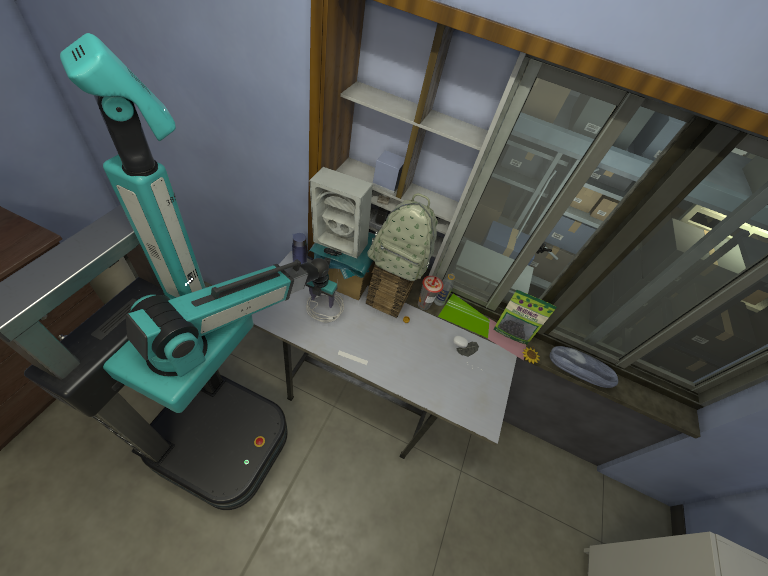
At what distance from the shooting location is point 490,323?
1.799 m

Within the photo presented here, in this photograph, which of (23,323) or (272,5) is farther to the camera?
(272,5)

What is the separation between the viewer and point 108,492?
174.4cm

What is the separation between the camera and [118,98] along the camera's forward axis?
2.233 ft

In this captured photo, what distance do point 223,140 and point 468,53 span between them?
1.024 m

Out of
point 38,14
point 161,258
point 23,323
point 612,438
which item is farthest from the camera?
point 612,438

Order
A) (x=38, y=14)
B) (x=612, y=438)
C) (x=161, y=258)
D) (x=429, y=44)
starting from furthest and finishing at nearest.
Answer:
(x=612, y=438) → (x=38, y=14) → (x=429, y=44) → (x=161, y=258)

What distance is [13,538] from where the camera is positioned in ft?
5.221

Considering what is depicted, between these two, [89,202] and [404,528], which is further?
[89,202]

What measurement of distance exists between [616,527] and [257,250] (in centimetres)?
247.4

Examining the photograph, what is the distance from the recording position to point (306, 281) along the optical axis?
1.331 meters

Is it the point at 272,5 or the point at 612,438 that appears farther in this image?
the point at 612,438

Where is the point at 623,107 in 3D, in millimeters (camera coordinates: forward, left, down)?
(1031, -665, -501)

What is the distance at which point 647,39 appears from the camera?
82.9cm

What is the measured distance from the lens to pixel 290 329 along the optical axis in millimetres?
1596

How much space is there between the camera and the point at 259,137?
58.01 inches

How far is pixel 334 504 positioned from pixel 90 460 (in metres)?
1.207

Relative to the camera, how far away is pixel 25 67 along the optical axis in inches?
63.61

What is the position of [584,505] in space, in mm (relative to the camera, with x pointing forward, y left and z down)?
(2068, -1116, 1210)

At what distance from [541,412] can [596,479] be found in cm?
57.1

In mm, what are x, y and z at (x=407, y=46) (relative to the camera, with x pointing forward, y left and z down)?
(1261, -80, -819)

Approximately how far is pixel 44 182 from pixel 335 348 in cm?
173.0

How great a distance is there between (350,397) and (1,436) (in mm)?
1641
